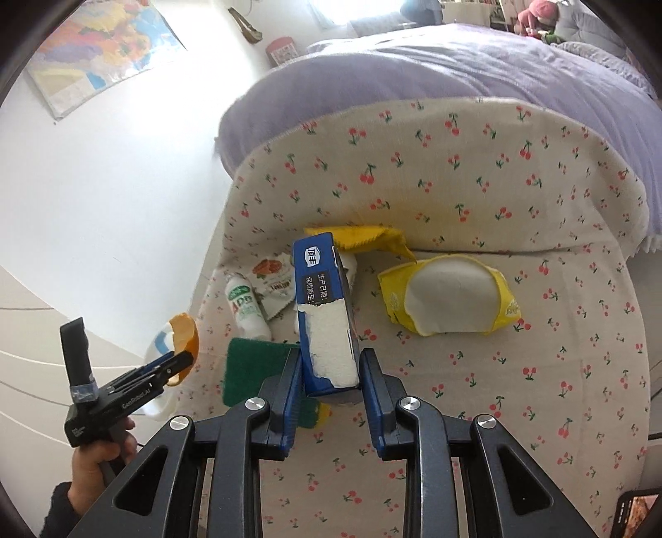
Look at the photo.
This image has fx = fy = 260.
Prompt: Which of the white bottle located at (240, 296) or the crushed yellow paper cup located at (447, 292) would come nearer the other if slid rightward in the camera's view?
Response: the white bottle

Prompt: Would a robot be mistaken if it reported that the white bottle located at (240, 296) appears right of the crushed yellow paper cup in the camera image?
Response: yes

